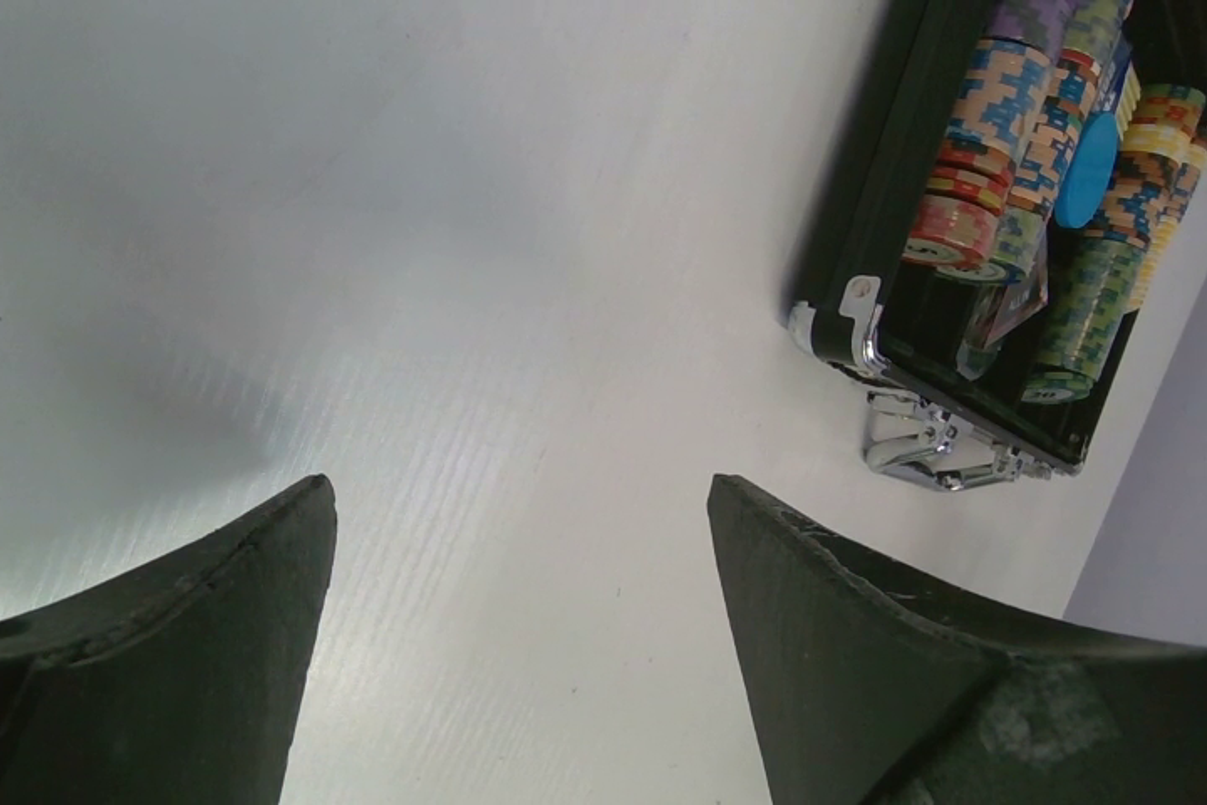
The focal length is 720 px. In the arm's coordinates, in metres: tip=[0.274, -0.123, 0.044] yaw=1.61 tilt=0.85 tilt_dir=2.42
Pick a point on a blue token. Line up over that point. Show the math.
Blue token: pixel (1097, 151)
Going straight down, the gripper lands at: (427, 441)
Offset right in the image ≈ 0.334 m
Offset up in the image ≈ 0.073 m
Image right, in the arm's axes = (cos(yaw), sin(yaw)) = (cos(1.61), sin(1.61)) = (-0.039, 0.999)
Image up, in the arm's axes = (-sin(yaw), cos(yaw)) = (-0.999, -0.039)
Move = offset right · image right + offset up · image up = 0.334 · (-0.039, 0.999) + 0.073 · (-0.999, -0.039) = (-0.086, 0.331) m
Target = tip + move = (0.274, -0.123) + (-0.086, 0.331) = (0.188, 0.208) m
Length of the move = √((-0.086)² + 0.331²) = 0.342 m
Lined up already (within 0.02 m)? 0.342 ≥ 0.02, so no
